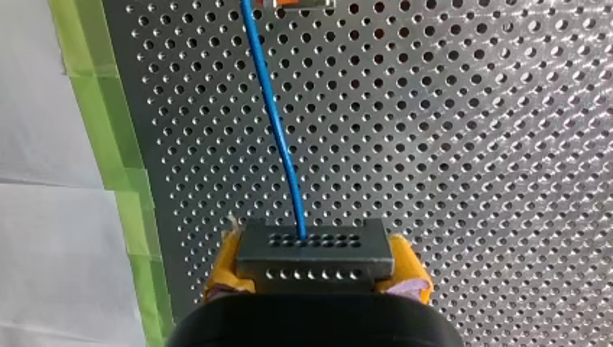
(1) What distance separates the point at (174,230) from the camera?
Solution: 47.4 centimetres.
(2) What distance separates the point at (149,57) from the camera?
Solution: 39.0 centimetres.
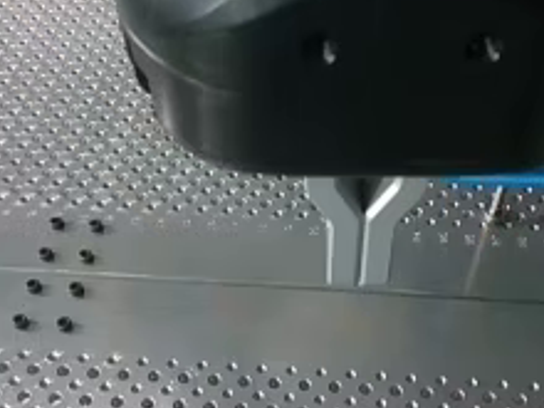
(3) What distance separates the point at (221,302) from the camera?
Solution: 53.4 centimetres.
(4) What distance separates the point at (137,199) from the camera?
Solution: 60.4 centimetres.
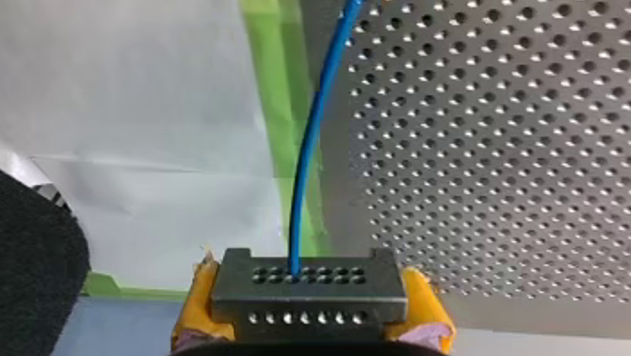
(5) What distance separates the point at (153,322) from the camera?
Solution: 72.1 centimetres.
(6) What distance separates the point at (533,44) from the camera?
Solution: 35.3 centimetres.
